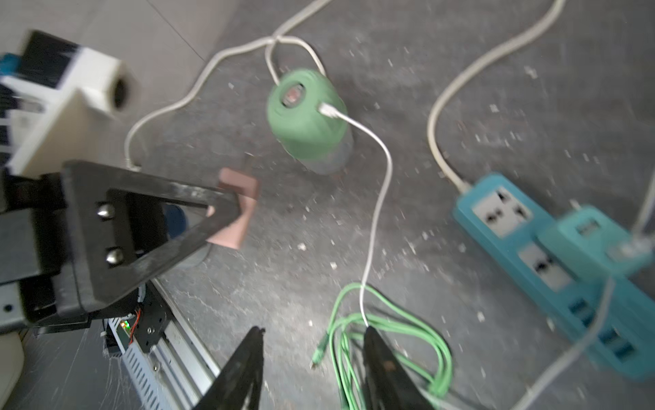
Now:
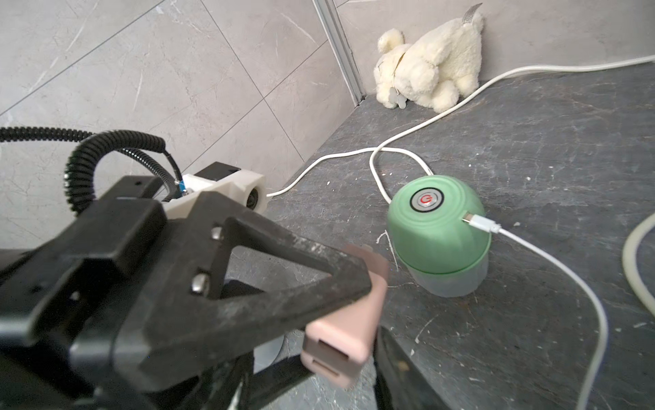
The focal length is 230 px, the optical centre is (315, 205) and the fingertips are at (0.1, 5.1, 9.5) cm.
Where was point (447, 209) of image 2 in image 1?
[307, 102]
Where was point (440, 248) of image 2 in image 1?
[305, 138]
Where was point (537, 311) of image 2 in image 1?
[379, 170]
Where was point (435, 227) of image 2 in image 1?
[298, 120]
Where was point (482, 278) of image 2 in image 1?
[349, 154]
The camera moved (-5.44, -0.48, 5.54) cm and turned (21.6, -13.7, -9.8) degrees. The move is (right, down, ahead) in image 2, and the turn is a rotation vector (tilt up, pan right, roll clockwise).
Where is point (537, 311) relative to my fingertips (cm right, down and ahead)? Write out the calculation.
Same point in image 1: (379, 170)
Lens distortion: small
Without the rotation = (379, 170) rotated by (-21.6, 13.7, 9.8) degrees = (445, 277)
Shift in x = 445 - 537 = -92 px
Pixels from centre = 445 - 315 = 130 px
Depth = (focal length * move right - pixels from centre * move ahead) / shift = (230 * (-5.44) - 130 * 5.54) / (-92) = (-1251.2 - 720.2) / (-92) = -1971.4 / (-92) = 21.4 cm
Right of the camera ~ 20.8 cm
Down from the camera ~ 9.2 cm
From the fingertips = (right, down, depth) - fingertips = (20.8, 9.2, 21.4) - (0.1, 5.1, 9.5) = (20.7, 4.1, 11.9) cm
Between the fingers? no
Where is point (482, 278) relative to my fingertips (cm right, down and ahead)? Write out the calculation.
Same point in image 1: (349, 154)
Lens distortion: small
Without the rotation = (349, 154) rotated by (-21.6, 13.7, 9.8) degrees = (410, 253)
Shift in x = 410 - 482 = -72 px
Pixels from centre = 410 - 315 = 95 px
Depth = (focal length * move right - pixels from centre * move ahead) / shift = (230 * (-5.44) - 95 * 5.54) / (-72) = (-1251.2 - 526.3) / (-72) = -1777.5 / (-72) = 24.7 cm
Right of the camera ~ 18.0 cm
Down from the camera ~ 7.4 cm
From the fingertips = (right, down, depth) - fingertips = (18.0, 7.4, 24.7) - (0.1, 5.1, 9.5) = (17.9, 2.3, 15.2) cm
Between the fingers? no
